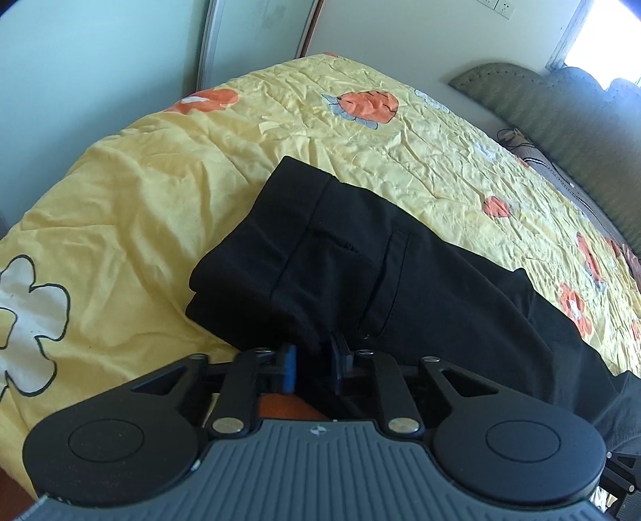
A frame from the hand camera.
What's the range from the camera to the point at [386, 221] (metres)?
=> Its depth is about 0.230 metres.
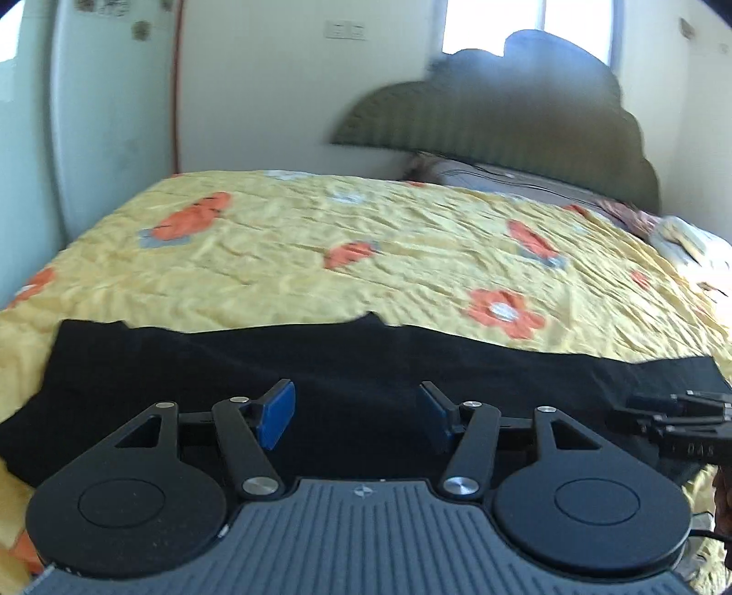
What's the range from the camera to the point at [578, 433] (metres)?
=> Its depth is about 0.075 metres.
